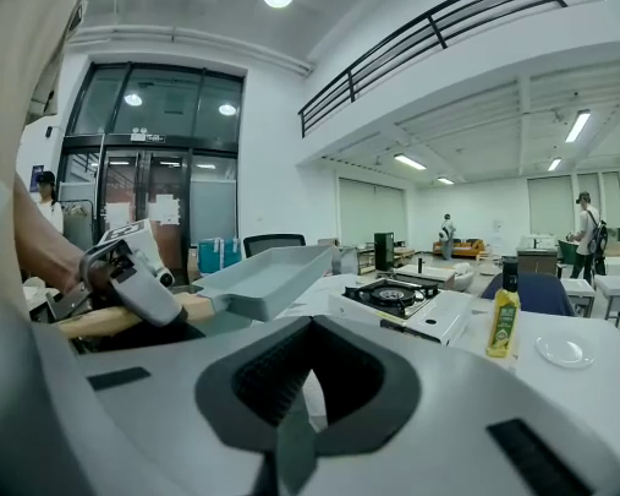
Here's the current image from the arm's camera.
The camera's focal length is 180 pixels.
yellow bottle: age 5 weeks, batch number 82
Tell me the distance between the camera and the spot at x=445, y=202. Give it in metres. Roughly is fine.
It's roughly 5.2 meters from the lens.

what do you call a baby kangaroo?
a baby kangaroo is called a joey.

dist the stove located at x=391, y=296 to the spot located at x=259, y=282, in metres? Roughly is fine.
Approximately 0.3 meters.

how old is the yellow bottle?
the yellow bottle is 5 weeks old.

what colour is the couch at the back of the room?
the couch is orange.

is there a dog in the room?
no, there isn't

The spot at x=388, y=274 is further than the spot located at x=259, y=282 by how much, in metres? Roughly is fine.
Approximately 4.1 meters.

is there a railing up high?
yes, there is

